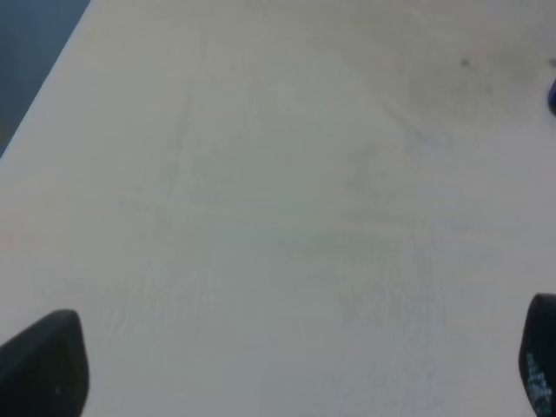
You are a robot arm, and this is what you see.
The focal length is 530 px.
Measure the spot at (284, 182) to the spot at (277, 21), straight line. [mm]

189mm

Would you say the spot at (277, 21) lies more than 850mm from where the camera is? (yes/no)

no

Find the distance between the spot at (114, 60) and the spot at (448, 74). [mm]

305mm

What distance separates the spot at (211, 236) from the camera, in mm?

388mm

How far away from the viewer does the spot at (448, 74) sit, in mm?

492mm

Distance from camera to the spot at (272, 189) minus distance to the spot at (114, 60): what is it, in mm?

-62mm

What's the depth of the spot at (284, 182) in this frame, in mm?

417mm

